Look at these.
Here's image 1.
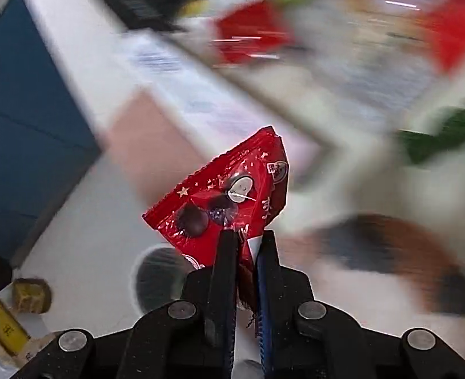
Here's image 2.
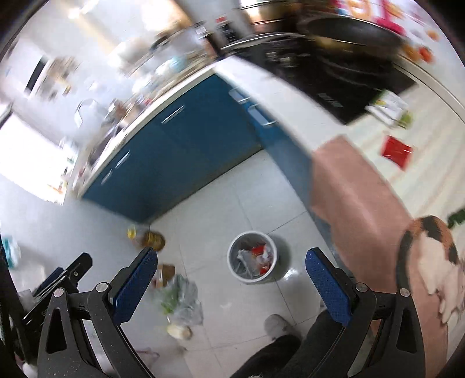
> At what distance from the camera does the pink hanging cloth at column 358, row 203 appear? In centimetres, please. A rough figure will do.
Approximately 25 cm
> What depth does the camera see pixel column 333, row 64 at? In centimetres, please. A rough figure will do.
Approximately 32 cm
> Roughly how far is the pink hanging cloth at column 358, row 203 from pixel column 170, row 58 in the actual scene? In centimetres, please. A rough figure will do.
Approximately 120 cm
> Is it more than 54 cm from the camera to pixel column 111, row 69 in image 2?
Yes
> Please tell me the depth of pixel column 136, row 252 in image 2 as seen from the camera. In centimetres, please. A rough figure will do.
Approximately 125 cm
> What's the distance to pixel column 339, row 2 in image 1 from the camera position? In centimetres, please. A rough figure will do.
Approximately 28 cm
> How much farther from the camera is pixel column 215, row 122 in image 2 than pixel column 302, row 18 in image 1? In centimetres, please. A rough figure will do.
72 cm
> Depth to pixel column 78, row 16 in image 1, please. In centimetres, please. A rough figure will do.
Approximately 44 cm
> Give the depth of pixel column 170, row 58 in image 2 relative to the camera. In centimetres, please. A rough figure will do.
Approximately 82 cm
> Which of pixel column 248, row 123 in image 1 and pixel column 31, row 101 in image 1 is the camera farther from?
Pixel column 31, row 101 in image 1
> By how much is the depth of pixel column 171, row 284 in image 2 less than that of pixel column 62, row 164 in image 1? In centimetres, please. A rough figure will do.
20 cm
